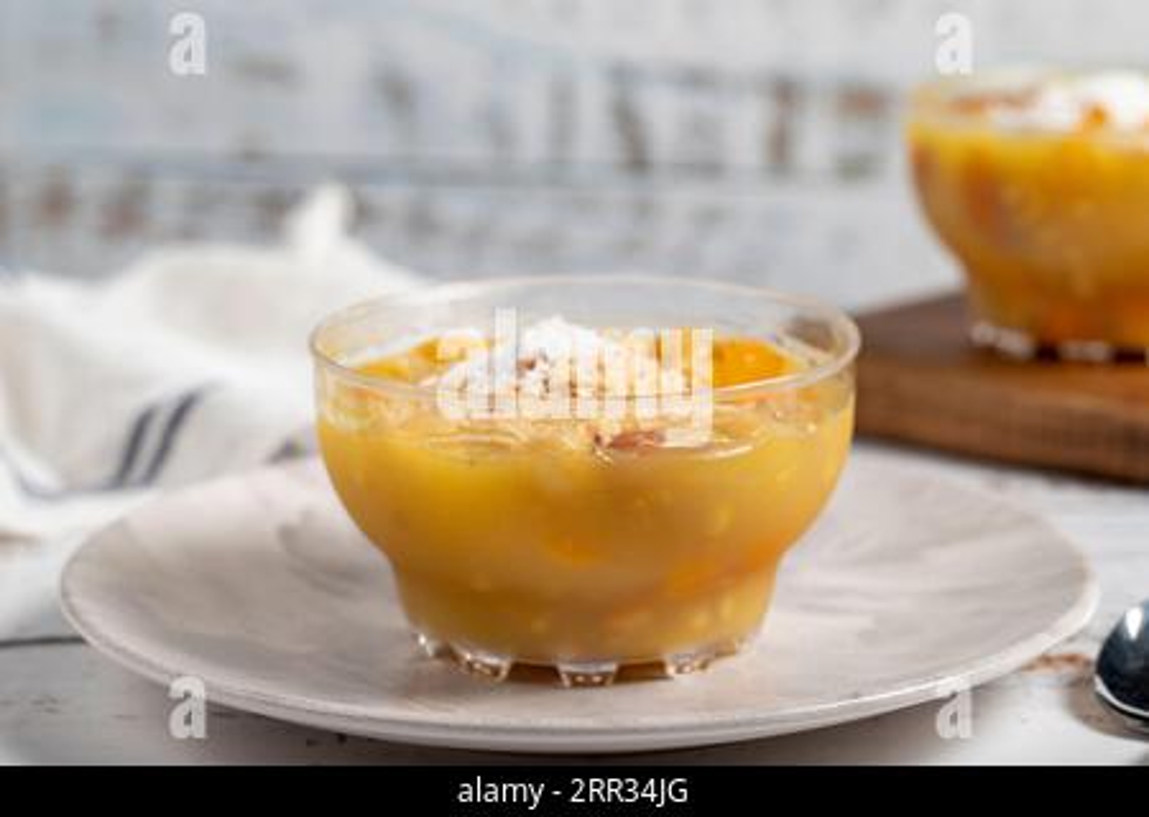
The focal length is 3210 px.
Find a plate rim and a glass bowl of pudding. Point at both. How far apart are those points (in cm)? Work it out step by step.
Plate rim: pixel (580, 736), depth ~ 59.3 cm
Glass bowl of pudding: pixel (583, 460), depth ~ 62.4 cm
Offset across the image ~ 5.1 cm
Depth offset = 62.4 - 59.3 = 3.1 cm
Total distance = sqrt(offset across the image**2 + depth offset**2) = sqrt(5.1**2 + 3.1**2) = 6.0 cm
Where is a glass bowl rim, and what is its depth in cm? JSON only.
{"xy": [608, 279], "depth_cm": 72.2}
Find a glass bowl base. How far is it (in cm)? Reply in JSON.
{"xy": [575, 667], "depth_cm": 64.8}
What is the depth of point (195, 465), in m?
0.834
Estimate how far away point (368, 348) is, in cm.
69.5
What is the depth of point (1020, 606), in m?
0.670
